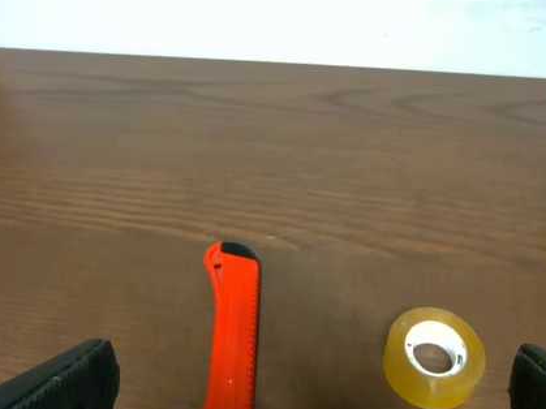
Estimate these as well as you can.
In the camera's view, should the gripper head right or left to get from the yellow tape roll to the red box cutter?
Left
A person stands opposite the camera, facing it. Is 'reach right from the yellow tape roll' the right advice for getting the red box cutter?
Yes
